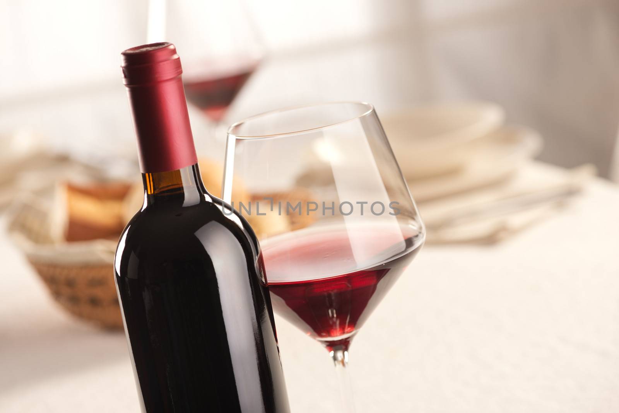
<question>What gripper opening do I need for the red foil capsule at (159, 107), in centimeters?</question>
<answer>2.9 centimeters</answer>
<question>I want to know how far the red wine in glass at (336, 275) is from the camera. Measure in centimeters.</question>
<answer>58.6 centimeters</answer>
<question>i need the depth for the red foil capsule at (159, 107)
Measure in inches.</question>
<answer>20.5 inches</answer>
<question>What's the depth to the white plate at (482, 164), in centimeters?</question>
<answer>105.1 centimeters</answer>
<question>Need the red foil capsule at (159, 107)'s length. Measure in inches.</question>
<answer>2.6 inches</answer>
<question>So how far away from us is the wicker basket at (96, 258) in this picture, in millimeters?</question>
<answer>786 millimeters</answer>
